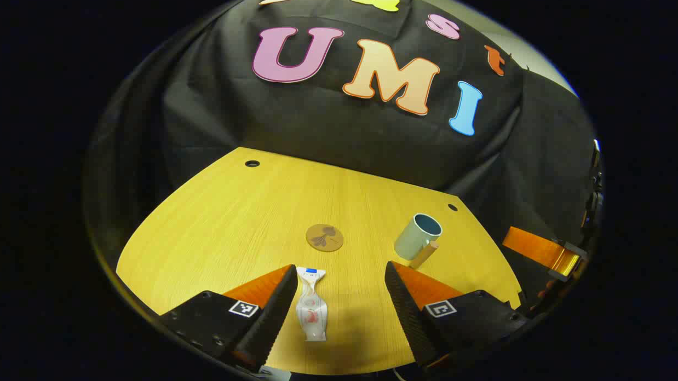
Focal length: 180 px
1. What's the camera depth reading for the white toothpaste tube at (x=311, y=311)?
7.8 inches
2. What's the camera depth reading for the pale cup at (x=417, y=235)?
12.5 inches
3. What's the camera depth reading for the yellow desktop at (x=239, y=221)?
13.4 inches
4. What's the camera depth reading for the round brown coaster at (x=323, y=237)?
14.7 inches
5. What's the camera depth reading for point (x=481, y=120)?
21.8 inches
